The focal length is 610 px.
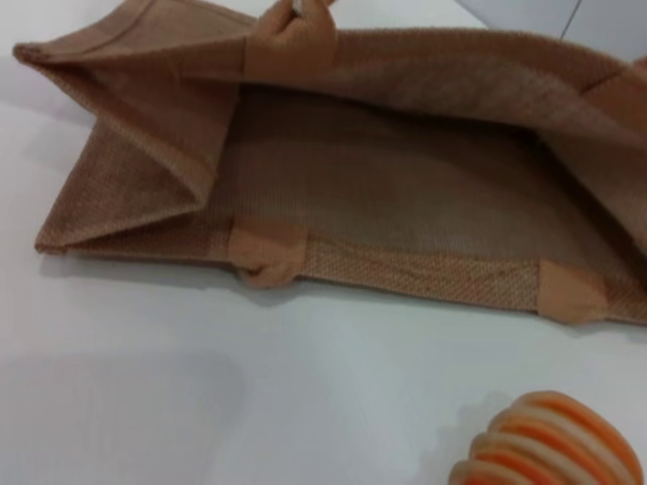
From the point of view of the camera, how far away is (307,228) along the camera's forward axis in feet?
0.976

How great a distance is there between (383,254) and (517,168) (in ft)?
0.429

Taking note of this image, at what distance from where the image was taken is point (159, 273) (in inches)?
10.72

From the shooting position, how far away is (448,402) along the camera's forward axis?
0.255 metres

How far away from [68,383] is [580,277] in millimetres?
239

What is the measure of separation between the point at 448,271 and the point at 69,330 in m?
0.172

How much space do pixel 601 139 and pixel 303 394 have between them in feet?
0.690

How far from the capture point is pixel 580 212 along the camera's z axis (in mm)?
358

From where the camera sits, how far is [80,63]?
255 millimetres

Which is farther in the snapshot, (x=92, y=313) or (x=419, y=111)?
(x=419, y=111)

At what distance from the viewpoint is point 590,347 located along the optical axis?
29.4 centimetres

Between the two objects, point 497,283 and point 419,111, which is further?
point 419,111

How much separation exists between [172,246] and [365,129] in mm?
157

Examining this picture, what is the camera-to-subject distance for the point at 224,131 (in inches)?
12.03

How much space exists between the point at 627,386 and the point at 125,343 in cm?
22.0

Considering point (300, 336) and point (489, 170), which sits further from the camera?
point (489, 170)

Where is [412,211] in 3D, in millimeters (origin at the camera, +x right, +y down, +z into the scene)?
(44, -17, 328)

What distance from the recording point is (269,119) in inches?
14.25

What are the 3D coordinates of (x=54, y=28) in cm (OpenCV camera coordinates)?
(-18.7, -14.6, 41.8)

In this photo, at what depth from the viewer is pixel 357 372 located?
0.257 m

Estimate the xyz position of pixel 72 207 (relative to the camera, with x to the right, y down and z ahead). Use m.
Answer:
(-0.116, -0.016, 0.277)
